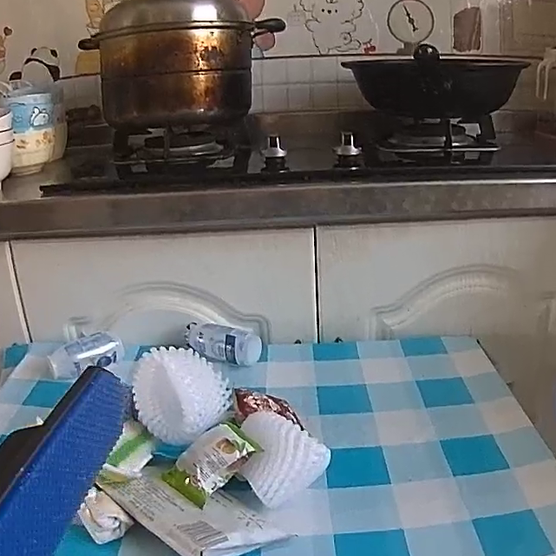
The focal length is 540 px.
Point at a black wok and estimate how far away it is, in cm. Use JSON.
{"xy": [427, 85], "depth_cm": 77.3}
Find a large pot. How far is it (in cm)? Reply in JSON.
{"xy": [176, 50], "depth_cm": 72.0}
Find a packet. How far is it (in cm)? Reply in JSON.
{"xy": [210, 461], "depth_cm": 37.9}
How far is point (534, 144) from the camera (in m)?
0.91
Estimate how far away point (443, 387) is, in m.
0.58
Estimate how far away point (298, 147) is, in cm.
86.5
